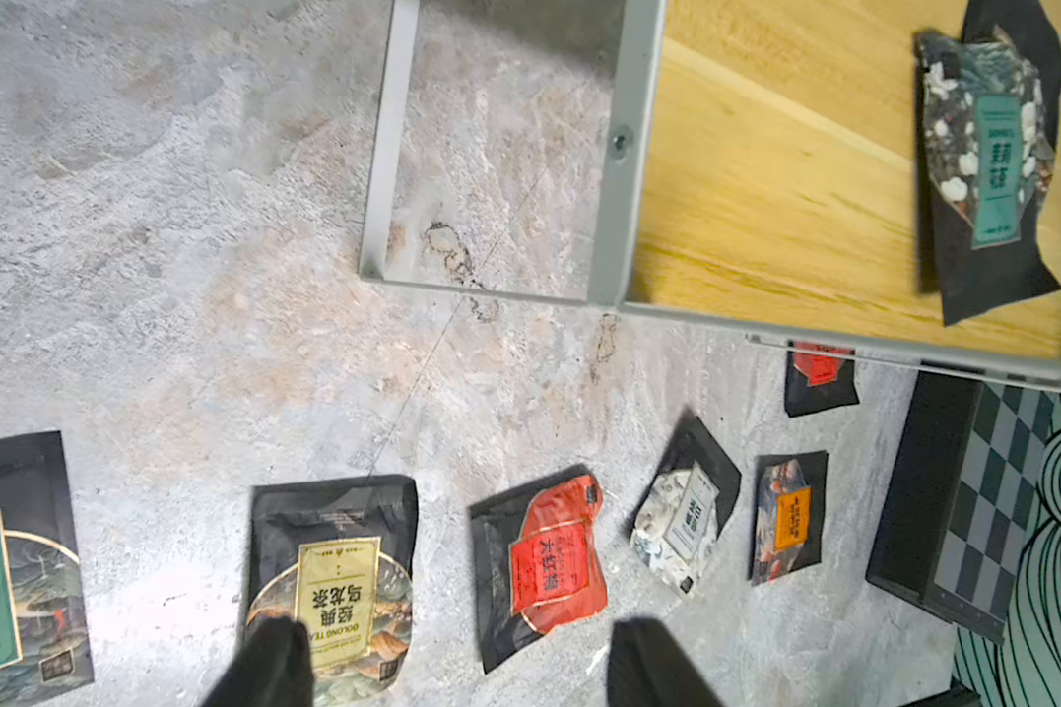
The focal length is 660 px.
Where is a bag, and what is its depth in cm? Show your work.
Location: (330, 530)
Endpoints: (323, 706), (334, 480)
Size in pixels = √((334 - 323)² + (706 - 480)²) = 226 px
Actual size ≈ 9.3 cm
Distance = focal length × actual size / size in pixels = 660 × 9.3 / 226 = 27.2 cm
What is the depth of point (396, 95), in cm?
29.7
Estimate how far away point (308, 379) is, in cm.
28.2
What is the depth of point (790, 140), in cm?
18.4
